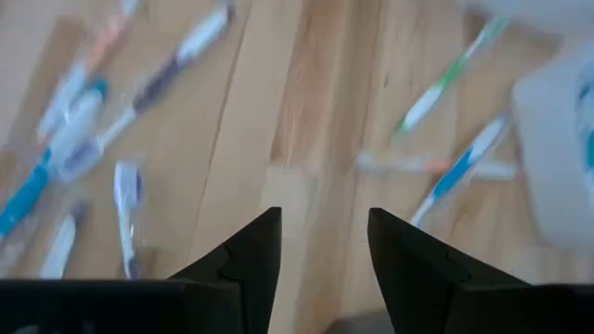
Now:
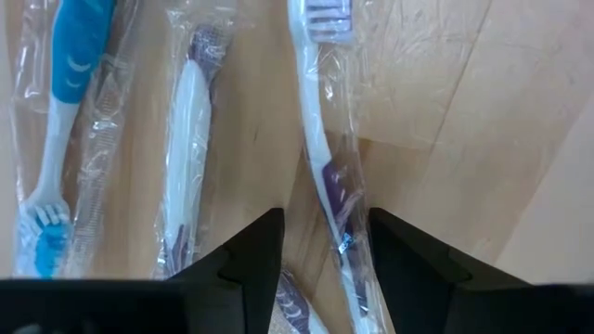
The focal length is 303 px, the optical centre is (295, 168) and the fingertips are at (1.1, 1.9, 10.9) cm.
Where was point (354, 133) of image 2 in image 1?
[142, 246]
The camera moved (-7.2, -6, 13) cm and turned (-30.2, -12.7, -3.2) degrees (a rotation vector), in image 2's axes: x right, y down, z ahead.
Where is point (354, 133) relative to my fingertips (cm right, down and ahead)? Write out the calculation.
Match in image 1: (142, 246)
Lens distortion: small
Without the rotation = (142, 246) rotated by (30.2, 12.7, 3.2) degrees = (219, 76)
Shift in x = 219 − 354 = -135 px
Pixels from centre = 219 − 295 = -76 px
Depth = (focal length × move right − pixels from centre × move ahead) / shift = (303 × (-7.2) − (-76) × 13) / (-135) = (-2181.6 − (-988)) / (-135) = -1193.6 / (-135) = 8.8 cm
Right of the camera = (x − centre x) × depth / focal length = (354 − 295) × 8.8 / 303 = 1.7 cm
Down from the camera = (y − centre y) × depth / focal length = (133 − 168) × 8.8 / 303 = -1.0 cm
Offset = (right, down, depth) − fingertips = (1.7, -1.0, 8.8) − (1.1, 1.9, 10.9) = (0.6, -2.9, -2.1) cm
Would the fingertips close on that exact spot? no
